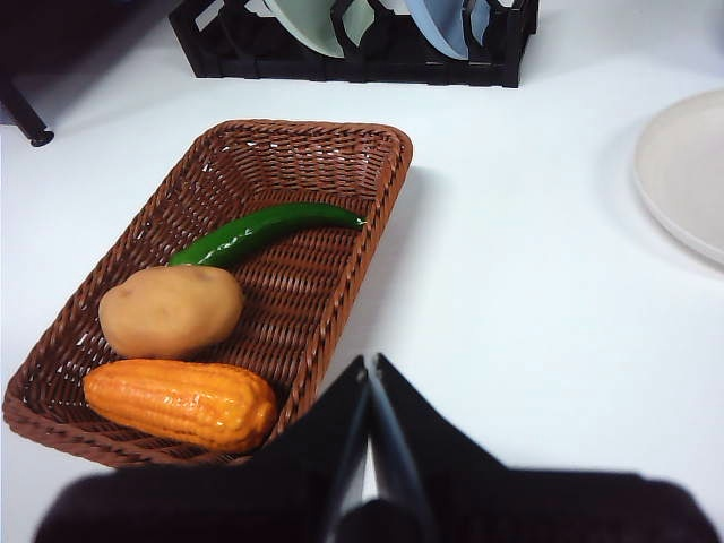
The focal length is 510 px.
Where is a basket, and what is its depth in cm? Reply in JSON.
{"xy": [244, 166], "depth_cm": 46.9}
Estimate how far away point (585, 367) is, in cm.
32.5
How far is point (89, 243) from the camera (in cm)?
49.2
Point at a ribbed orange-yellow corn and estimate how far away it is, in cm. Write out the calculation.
Location: (212, 406)
Edges: (170, 436), (189, 362)
Apparent span = √((189 − 170)² + (436 − 362)²) = 76 px
Physical span ≈ 4.4 cm
Depth = focal length × physical span ÷ apparent span = 510 × 4.4 ÷ 76 = 29.5 cm
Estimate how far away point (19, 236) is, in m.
0.520
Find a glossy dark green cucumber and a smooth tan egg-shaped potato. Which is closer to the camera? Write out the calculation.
Glossy dark green cucumber: at (222, 248), depth ≈ 39.0 cm
Smooth tan egg-shaped potato: at (170, 311), depth ≈ 32.7 cm
Depths: 32.7 < 39.0
Closer: smooth tan egg-shaped potato
